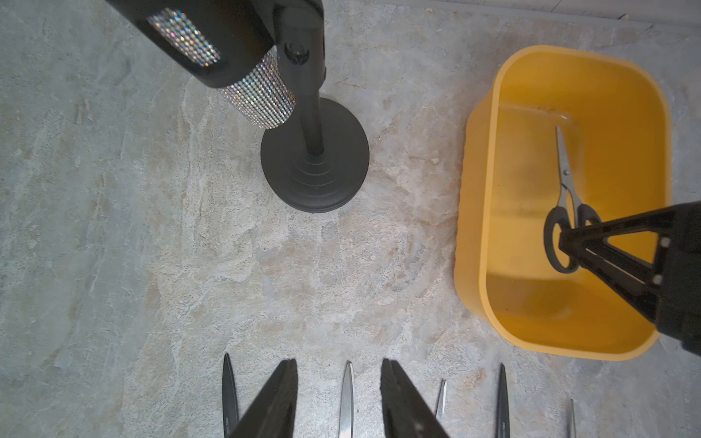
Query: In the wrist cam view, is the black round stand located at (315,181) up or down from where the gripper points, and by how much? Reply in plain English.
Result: That's 1.6 centimetres up, gripper frame.
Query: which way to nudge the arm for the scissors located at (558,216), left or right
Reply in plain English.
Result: I'm going with right.
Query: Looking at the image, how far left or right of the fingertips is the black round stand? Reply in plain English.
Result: Around 2.8 centimetres to the left.
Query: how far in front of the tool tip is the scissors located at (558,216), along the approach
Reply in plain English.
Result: I'd say 13.6 centimetres.
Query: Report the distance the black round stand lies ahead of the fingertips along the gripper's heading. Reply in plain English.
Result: About 16.6 centimetres, forward only.
